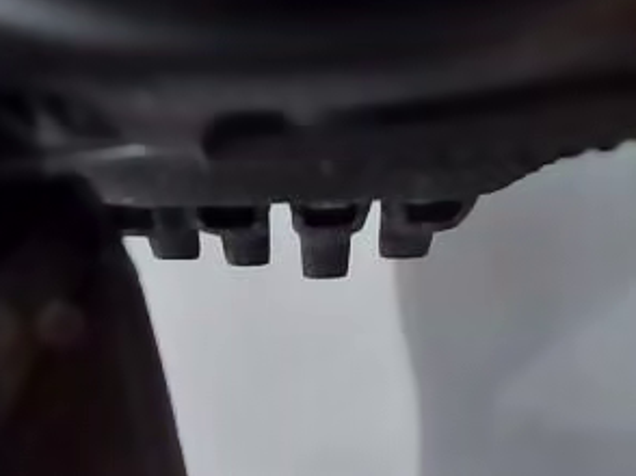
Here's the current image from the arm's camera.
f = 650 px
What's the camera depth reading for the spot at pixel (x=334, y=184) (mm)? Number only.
69
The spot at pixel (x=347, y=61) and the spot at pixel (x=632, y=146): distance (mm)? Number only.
208
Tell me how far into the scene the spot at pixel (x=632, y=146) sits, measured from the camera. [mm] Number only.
240
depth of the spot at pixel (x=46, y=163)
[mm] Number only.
58
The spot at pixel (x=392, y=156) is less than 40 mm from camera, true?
No.
